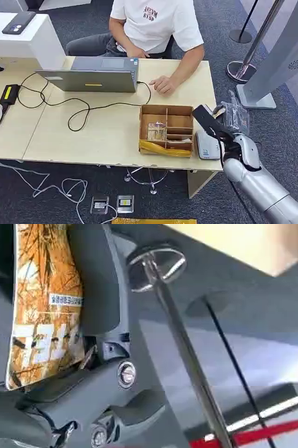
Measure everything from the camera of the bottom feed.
[INFO] the surface at (145, 230) depth: 1.61 m.
[INFO] straight-line distance the surface at (273, 323) to the surface at (205, 275): 1.46 m.
[INFO] the surface at (205, 275) camera range: 2.18 m.
[INFO] the surface at (273, 323) z distance from camera: 3.40 m.
[INFO] nearest to cam (the surface at (227, 265)|the surface at (191, 367)): The surface at (191, 367).
[INFO] depth to the surface at (253, 322): 3.20 m.
